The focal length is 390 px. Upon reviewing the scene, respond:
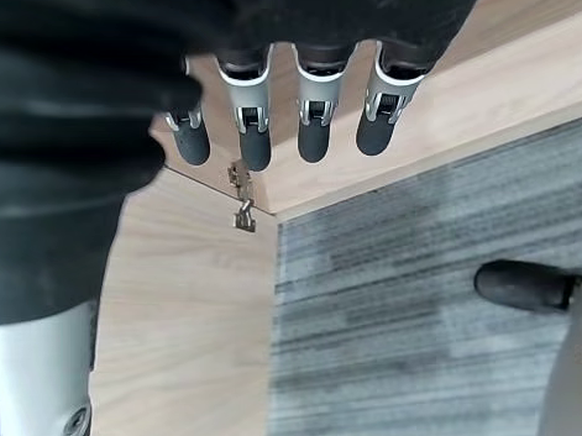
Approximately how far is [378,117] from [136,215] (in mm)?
285

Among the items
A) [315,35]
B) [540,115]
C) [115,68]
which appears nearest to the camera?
[115,68]

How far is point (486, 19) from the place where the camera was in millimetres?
553

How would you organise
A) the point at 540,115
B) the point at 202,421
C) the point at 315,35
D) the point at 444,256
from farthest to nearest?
the point at 444,256
the point at 540,115
the point at 202,421
the point at 315,35

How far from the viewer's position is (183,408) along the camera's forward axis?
1.400 feet

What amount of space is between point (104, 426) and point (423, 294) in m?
0.47

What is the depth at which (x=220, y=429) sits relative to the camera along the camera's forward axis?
1.650 ft

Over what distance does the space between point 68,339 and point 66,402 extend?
0.02 m

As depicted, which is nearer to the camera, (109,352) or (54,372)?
(54,372)

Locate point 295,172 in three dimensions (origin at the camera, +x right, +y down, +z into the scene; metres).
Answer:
(0.006, -0.072, 0.627)

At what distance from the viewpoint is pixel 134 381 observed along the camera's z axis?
35.8 centimetres

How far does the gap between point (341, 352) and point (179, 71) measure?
2.091 feet

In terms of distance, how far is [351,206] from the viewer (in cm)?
66.9

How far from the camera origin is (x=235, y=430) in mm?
543

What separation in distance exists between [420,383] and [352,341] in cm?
11.2

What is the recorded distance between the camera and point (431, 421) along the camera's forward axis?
0.58 m

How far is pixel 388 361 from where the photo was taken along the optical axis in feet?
2.02

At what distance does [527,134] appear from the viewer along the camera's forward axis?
56.0cm

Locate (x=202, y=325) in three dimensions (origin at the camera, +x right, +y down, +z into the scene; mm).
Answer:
(-111, 134, 466)

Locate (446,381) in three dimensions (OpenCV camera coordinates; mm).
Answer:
(225, 239, 587)

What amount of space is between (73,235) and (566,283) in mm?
628

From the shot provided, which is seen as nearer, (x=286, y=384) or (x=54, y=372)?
(x=54, y=372)
